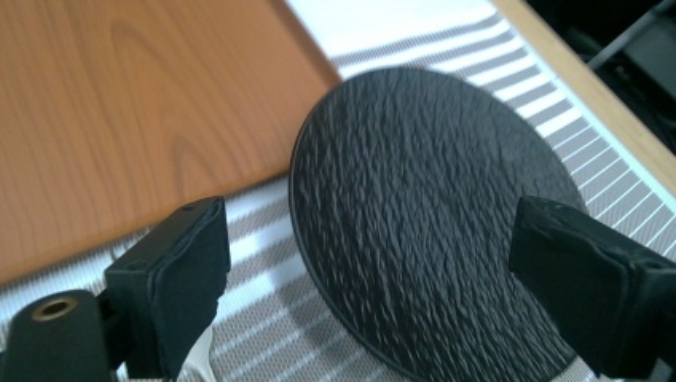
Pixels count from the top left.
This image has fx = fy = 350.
Looking at this photo, would you say point (357, 360) is nearer to the camera than point (396, 126)?
Yes.
Tell me which of point (464, 132) and the plate located at (431, 215) sits nearer to the lens.
plate located at (431, 215)
depth from camera for point (361, 48)
(Unit: centimetres) Number only.
28.7
How far away from the viewer does point (614, 204) sit in centimetres? Number only.
28.6
